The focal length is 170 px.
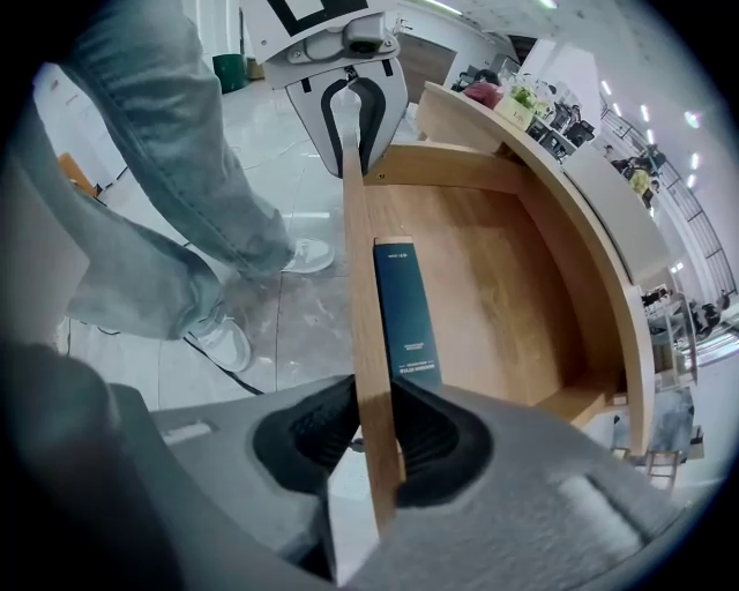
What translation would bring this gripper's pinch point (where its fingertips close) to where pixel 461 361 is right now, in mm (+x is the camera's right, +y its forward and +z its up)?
(98, 52, -20)

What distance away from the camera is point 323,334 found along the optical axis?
47.4 cm

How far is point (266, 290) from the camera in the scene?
0.488 meters

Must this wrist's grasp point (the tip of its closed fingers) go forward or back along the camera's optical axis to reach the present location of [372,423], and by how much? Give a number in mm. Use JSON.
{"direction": "back", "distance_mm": 23}

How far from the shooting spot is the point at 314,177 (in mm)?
715

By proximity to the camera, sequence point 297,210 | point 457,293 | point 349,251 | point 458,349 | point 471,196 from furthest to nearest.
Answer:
1. point 297,210
2. point 471,196
3. point 457,293
4. point 458,349
5. point 349,251

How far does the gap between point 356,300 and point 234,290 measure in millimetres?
555

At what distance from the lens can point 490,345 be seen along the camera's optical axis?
163 millimetres

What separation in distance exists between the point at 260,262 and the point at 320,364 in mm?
309

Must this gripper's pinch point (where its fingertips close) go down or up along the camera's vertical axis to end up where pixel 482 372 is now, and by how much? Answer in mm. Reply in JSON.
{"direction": "down", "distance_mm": 33}

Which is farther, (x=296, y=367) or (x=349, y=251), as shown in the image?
(x=296, y=367)

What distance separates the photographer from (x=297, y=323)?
0.471 m

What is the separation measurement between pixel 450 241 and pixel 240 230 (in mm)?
371

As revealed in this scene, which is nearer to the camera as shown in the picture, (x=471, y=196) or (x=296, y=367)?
(x=471, y=196)

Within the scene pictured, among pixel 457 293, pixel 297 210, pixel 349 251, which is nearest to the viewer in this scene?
pixel 349 251

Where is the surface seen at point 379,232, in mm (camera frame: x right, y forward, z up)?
(10, 215, 73)

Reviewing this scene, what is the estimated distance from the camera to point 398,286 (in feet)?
0.543

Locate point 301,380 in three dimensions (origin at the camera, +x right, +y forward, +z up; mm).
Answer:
(-185, 418, -241)

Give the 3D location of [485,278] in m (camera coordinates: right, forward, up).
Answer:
(0.140, 0.193, 0.014)

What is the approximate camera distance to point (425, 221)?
0.224m

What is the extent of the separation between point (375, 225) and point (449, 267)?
10.7 centimetres

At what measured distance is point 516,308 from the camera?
17.9 cm

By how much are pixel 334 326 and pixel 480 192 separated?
0.466m

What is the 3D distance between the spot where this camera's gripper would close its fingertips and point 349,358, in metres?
0.385

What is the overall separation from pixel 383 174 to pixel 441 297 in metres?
0.197

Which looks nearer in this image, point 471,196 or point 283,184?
point 471,196

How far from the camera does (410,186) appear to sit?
0.246 metres
